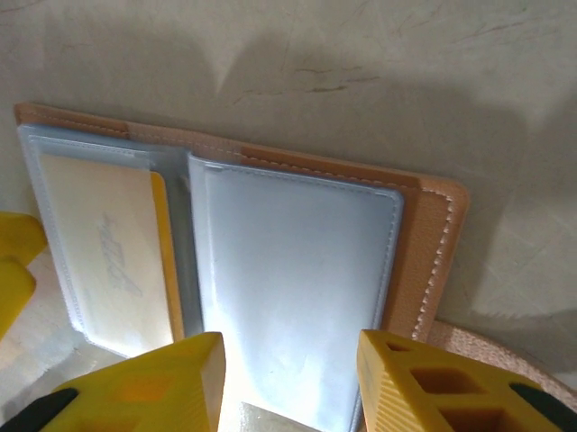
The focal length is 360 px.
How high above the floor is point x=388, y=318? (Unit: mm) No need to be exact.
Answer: Its height is 0 mm.
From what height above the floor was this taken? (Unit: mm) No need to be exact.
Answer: The camera is at 88 mm.
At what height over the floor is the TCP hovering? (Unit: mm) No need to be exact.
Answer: The drop is 24 mm.
